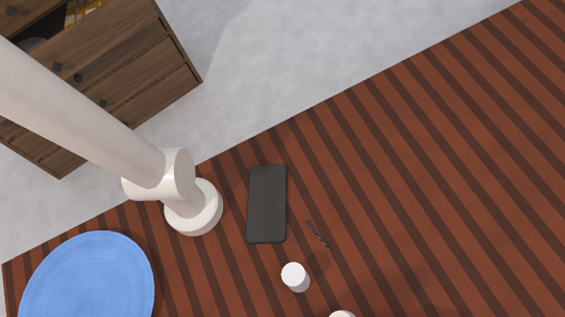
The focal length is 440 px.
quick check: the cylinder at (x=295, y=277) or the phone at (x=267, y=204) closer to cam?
the cylinder

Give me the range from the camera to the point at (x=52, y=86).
about 39.9 cm

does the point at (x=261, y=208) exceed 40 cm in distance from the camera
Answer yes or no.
yes

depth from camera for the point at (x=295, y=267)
about 65.0 cm

